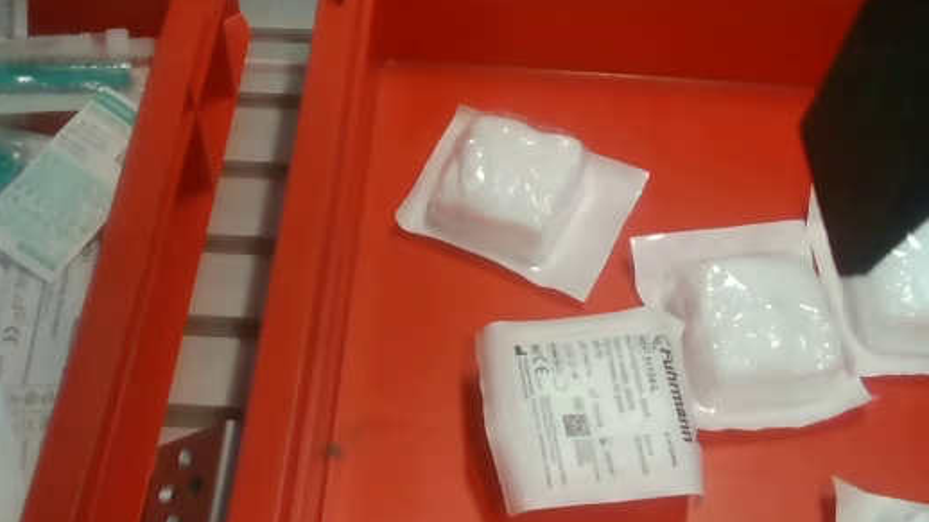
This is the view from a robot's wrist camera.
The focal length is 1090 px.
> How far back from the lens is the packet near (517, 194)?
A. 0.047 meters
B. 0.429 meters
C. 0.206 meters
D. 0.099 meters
B
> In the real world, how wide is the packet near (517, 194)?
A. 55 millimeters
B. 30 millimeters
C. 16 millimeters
A
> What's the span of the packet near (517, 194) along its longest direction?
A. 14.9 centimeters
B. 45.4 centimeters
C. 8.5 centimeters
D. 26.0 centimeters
C
